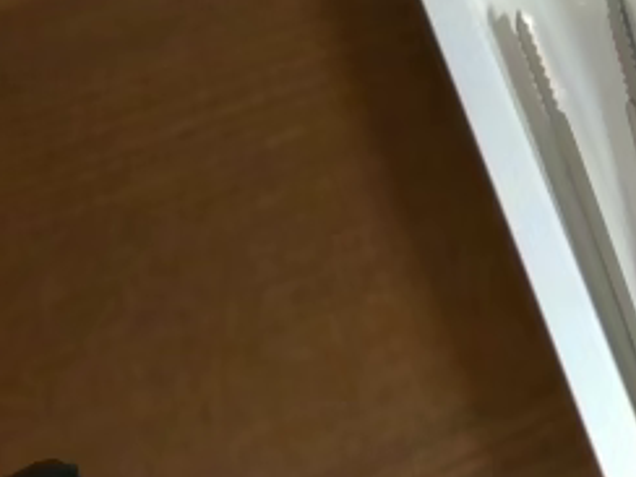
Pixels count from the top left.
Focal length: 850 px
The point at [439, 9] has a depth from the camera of 31.3 centimetres.
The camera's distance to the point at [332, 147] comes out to 36.5 centimetres.
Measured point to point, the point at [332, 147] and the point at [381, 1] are 6.8 centimetres apart.
